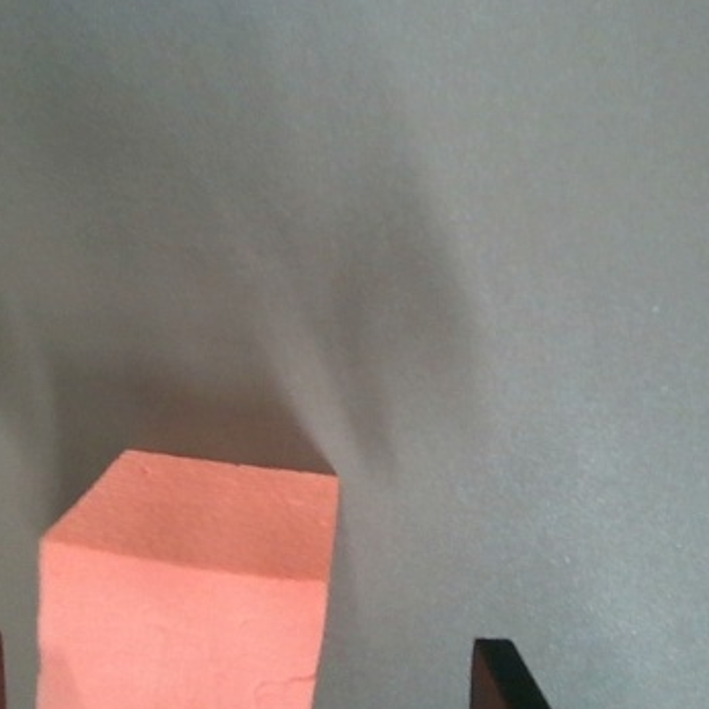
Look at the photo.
Estimate how far the block sits to the left or right of the gripper tips. Give it in cm. Format: JSON Positive means right. -> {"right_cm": -1.1}
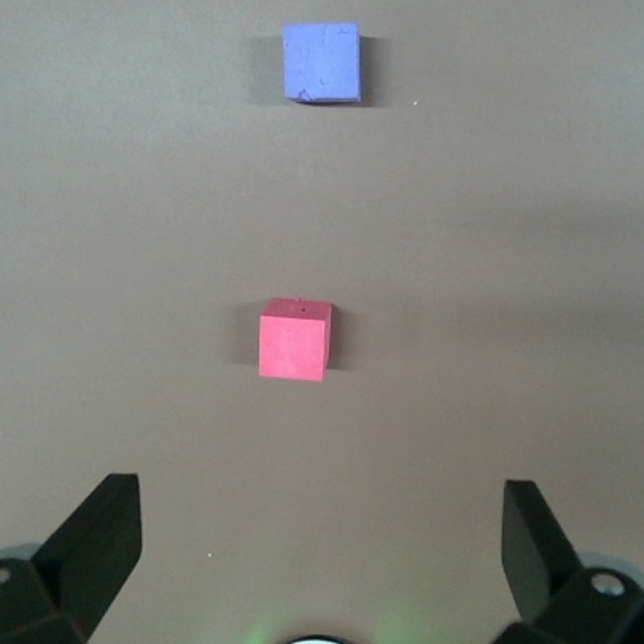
Estimate how far the purple-blue cube at pixel (x=322, y=62) sits to the left or right of the gripper tips. Give it in cm. Format: JSON Positive means right. -> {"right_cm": -2.3}
